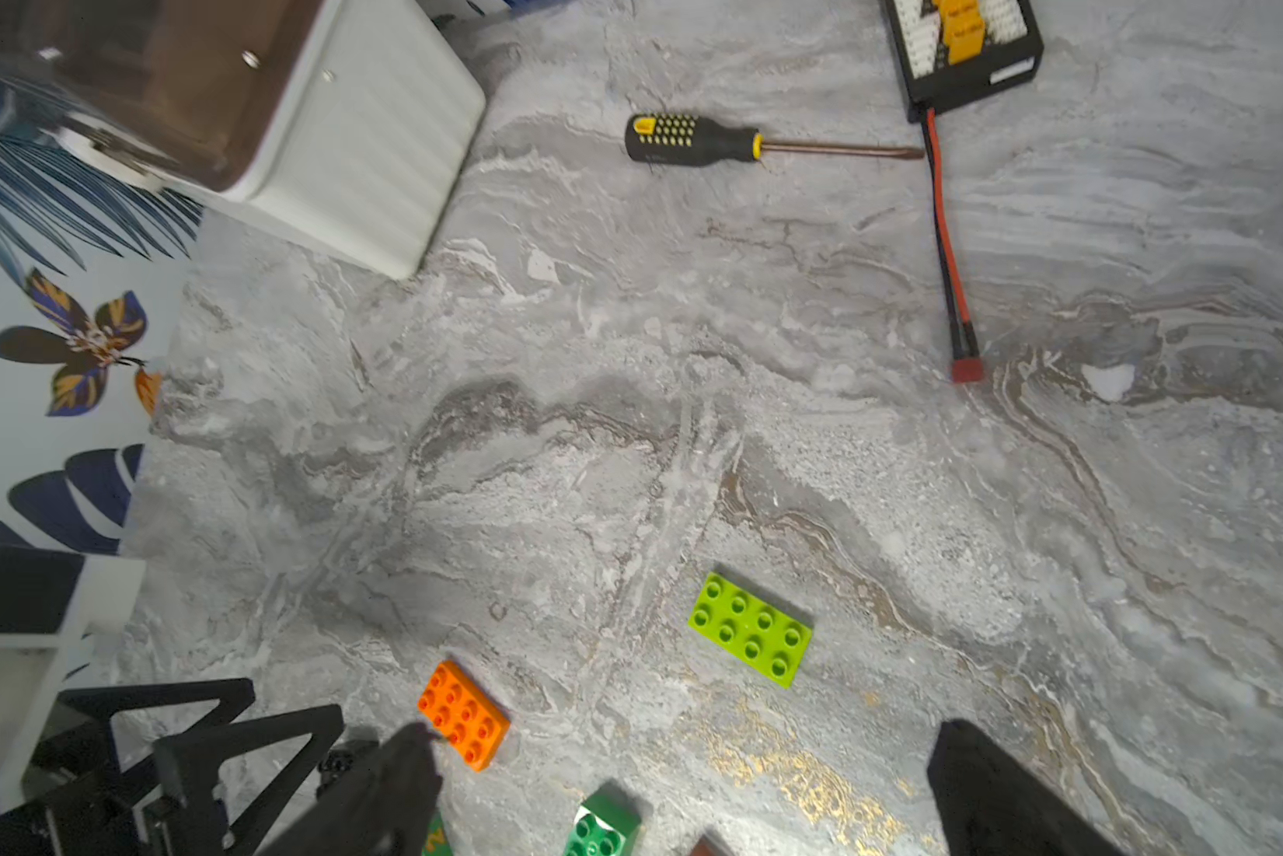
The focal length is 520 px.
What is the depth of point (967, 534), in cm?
26.8
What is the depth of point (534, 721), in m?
0.328
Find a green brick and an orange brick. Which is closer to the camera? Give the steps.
Green brick: pixel (752, 630), depth ≈ 28.6 cm
Orange brick: pixel (458, 707), depth ≈ 34.0 cm
Comparison: 28.6 < 34.0
Closer to the camera: green brick
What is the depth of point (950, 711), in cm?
25.6
